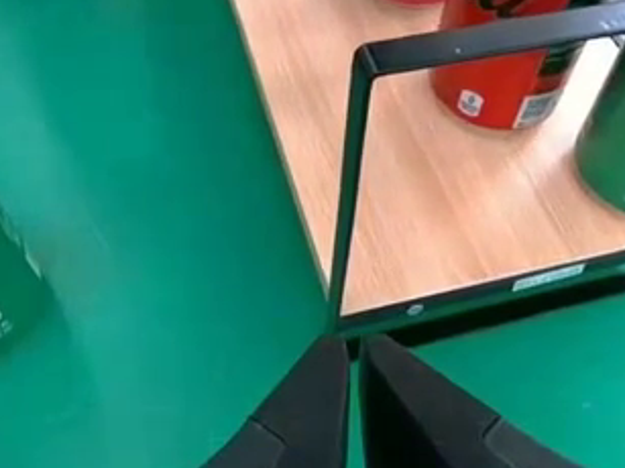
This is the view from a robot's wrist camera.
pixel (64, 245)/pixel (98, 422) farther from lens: pixel (64, 245)
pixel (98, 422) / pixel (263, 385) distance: 7.4 cm
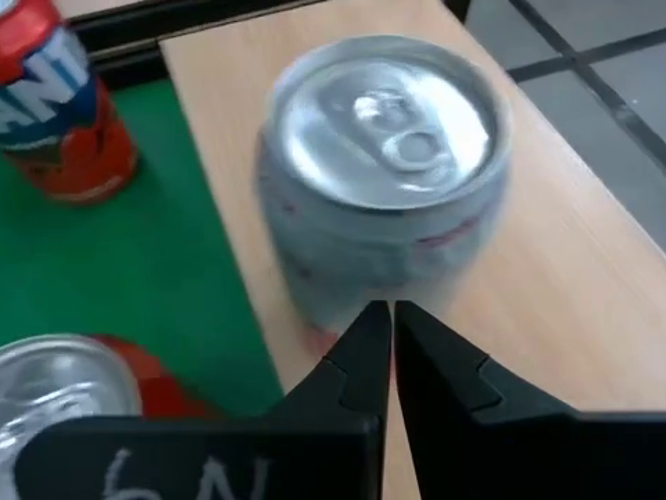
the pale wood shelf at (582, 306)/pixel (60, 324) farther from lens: pixel (60, 324)
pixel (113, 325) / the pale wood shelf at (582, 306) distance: 24.0 cm
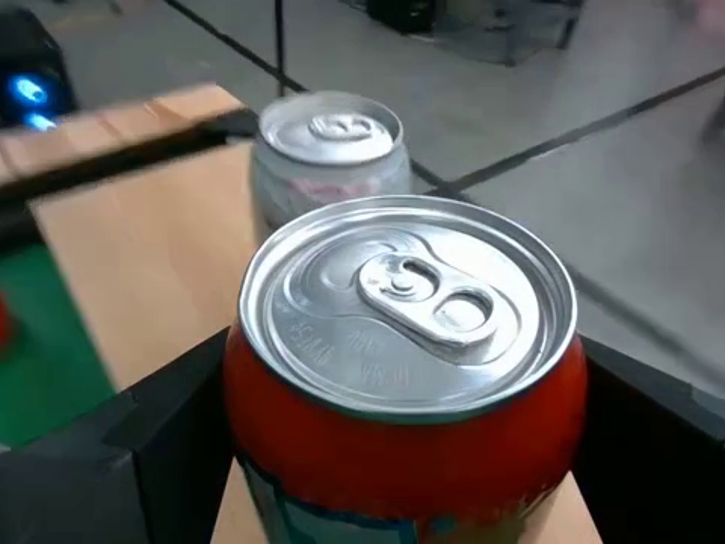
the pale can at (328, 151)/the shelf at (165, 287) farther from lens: the shelf
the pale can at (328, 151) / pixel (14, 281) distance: 27.5 cm
